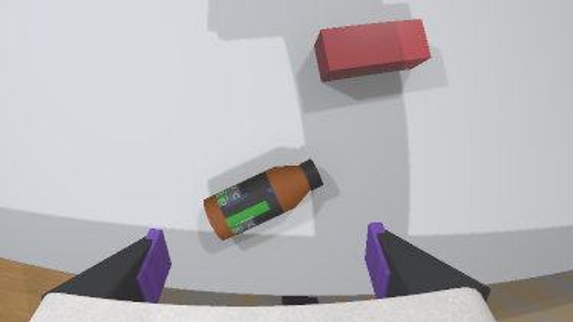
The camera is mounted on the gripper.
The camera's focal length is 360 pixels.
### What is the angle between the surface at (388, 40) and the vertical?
90 deg

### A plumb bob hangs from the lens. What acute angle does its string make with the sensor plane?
87 deg

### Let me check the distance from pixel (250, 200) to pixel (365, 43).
7.3 inches

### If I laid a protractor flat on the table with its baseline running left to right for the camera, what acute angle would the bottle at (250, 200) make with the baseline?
25 deg

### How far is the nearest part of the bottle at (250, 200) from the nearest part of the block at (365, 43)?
3.3 inches

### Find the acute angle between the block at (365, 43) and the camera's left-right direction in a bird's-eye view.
10 deg

